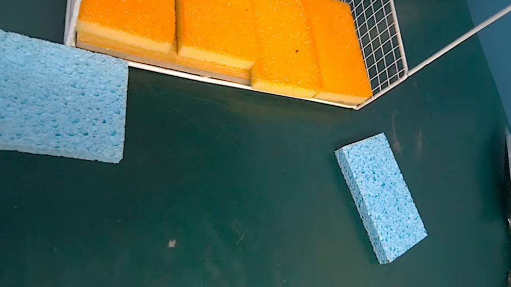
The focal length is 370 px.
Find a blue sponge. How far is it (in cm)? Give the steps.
Location: (0, 89)
Edge pixels: (6, 149), (33, 38)
Span in pixels = √((33 − 6)² + (149 − 38)²) = 114 px
Physical span ≈ 7.2 cm
Distance from the camera = focal length × physical span / span in pixels = 370 × 7.2 / 114 = 23.4 cm
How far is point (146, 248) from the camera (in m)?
0.258
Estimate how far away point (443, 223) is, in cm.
44.8
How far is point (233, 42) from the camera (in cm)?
31.1
